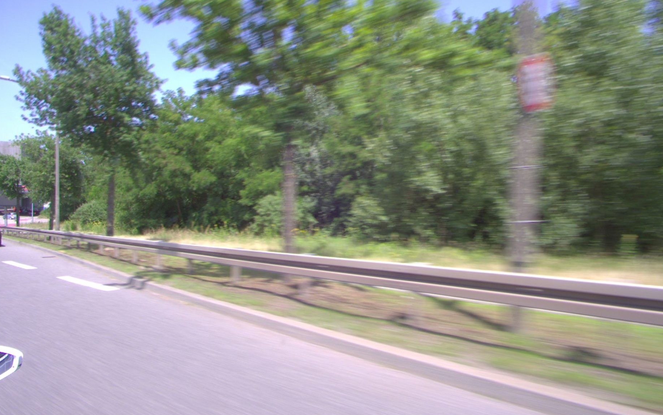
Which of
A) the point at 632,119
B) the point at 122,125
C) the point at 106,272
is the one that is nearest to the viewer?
the point at 632,119

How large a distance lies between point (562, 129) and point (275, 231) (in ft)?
39.2

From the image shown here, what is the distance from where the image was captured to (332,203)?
1953 centimetres

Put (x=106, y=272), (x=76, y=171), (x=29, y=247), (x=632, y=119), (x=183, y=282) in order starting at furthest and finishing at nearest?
(x=76, y=171) → (x=29, y=247) → (x=106, y=272) → (x=632, y=119) → (x=183, y=282)

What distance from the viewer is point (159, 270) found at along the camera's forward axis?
9101 mm

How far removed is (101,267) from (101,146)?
6.21 metres

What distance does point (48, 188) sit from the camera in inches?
962

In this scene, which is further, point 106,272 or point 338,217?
point 338,217

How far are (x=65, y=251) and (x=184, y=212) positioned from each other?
11.9 meters

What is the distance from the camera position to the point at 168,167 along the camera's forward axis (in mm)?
20961

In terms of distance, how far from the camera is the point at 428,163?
10.6 metres

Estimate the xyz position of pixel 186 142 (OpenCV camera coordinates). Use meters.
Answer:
(-9.53, -4.15, 23.57)

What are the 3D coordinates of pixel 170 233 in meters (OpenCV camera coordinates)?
(-10.09, 1.56, 22.37)

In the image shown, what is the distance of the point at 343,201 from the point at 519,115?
14.6 metres

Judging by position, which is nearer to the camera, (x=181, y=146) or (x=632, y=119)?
(x=632, y=119)

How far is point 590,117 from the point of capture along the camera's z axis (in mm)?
8025

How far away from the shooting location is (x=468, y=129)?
30.6 ft

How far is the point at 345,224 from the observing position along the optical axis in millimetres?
17321

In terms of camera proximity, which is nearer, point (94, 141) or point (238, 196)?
point (94, 141)

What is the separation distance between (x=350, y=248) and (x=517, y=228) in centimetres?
817

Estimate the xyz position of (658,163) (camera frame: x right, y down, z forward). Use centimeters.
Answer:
(725, -94, 776)

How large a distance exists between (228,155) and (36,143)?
1158 centimetres

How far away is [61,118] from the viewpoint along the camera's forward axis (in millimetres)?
13970
